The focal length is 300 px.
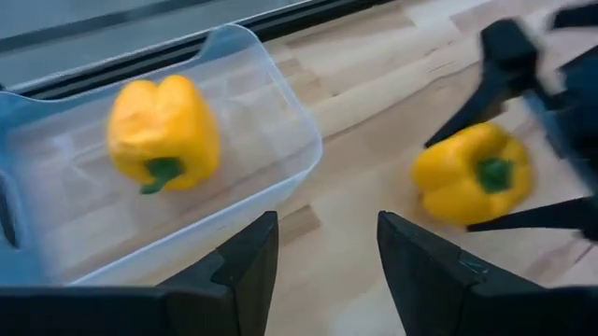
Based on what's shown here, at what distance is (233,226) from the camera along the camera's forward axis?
0.258 metres

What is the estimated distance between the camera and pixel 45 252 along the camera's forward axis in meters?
0.232

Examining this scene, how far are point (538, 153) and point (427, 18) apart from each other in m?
0.215

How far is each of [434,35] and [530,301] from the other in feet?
1.356

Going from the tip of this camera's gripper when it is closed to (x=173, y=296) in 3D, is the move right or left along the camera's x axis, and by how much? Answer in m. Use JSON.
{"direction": "left", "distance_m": 0.026}

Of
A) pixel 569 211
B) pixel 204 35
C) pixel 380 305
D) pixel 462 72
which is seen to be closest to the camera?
pixel 569 211

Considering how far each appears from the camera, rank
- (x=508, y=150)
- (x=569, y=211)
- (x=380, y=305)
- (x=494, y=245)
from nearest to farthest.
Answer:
(x=569, y=211) → (x=508, y=150) → (x=380, y=305) → (x=494, y=245)

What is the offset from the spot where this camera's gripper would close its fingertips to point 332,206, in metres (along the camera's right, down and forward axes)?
(0.018, 0.013, 0.168)

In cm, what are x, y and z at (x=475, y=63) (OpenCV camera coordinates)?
(21.7, -13.5, 37.4)

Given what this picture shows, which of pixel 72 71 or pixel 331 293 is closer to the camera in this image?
pixel 331 293

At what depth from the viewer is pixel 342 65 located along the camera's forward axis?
34.3 centimetres

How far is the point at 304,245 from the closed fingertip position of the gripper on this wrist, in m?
0.158

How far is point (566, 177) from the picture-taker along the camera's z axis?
1.067ft

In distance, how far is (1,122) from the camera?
0.257 metres

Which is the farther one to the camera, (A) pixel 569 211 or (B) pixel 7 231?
(B) pixel 7 231

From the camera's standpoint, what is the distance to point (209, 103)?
30.1cm

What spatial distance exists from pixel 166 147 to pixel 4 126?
181 millimetres

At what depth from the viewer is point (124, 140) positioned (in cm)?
19.2

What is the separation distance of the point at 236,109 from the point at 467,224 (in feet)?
0.756

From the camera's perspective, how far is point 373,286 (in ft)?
0.836

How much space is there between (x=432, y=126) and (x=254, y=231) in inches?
11.56

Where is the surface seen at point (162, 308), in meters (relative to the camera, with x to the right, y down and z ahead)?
(-0.016, 0.016, 0.035)

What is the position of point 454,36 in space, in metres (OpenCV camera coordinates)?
(0.198, -0.174, 0.388)

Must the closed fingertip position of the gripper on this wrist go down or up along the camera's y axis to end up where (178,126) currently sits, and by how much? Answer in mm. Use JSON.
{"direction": "up", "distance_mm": 50}

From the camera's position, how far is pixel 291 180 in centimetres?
27.8

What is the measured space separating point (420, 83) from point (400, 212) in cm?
16.1
